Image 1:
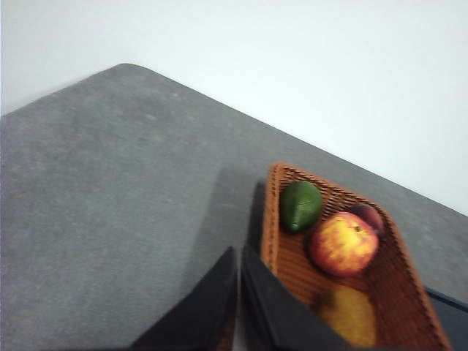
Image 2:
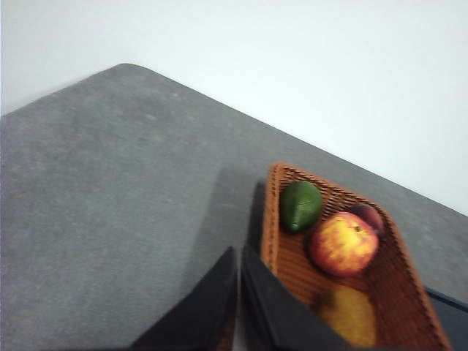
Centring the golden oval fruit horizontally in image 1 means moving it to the left.
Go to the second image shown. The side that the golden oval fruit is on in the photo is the right.
